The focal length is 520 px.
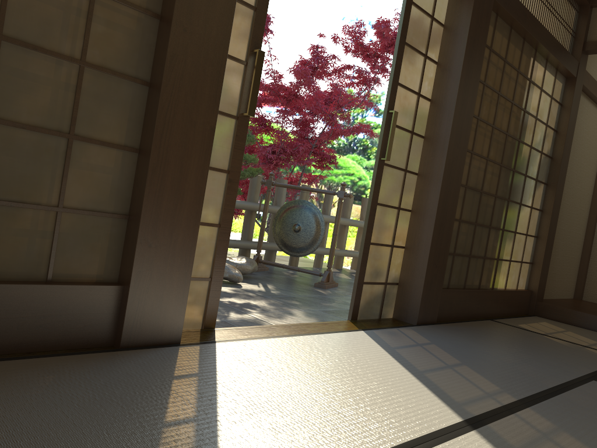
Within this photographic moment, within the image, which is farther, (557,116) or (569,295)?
(569,295)

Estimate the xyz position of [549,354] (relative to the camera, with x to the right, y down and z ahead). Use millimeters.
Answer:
(1498, 781, 3086)

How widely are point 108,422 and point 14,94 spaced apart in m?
1.04

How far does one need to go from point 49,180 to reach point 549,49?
403 centimetres

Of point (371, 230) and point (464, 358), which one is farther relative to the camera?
point (371, 230)

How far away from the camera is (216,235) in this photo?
93.6 inches

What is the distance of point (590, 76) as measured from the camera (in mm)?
5002

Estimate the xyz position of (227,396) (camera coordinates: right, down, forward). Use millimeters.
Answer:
(-219, 534, 1596)

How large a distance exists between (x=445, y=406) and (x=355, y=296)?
135 centimetres

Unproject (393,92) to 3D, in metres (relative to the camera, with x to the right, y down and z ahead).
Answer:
(0.58, -0.80, 3.14)

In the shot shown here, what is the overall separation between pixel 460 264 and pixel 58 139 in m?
2.99

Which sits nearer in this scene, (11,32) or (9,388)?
(9,388)

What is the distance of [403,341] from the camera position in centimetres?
278

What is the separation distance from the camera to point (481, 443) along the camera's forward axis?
1.57 m

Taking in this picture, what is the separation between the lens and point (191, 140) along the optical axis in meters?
1.98

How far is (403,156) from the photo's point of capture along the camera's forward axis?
10.9 feet

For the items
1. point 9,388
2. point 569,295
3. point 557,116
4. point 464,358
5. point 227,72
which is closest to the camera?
point 9,388

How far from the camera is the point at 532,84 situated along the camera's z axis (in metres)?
4.31

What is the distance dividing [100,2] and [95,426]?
4.45ft

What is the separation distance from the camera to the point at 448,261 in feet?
12.2

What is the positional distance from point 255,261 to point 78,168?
3.17m

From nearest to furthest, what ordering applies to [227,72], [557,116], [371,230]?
[227,72], [371,230], [557,116]

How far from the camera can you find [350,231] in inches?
411
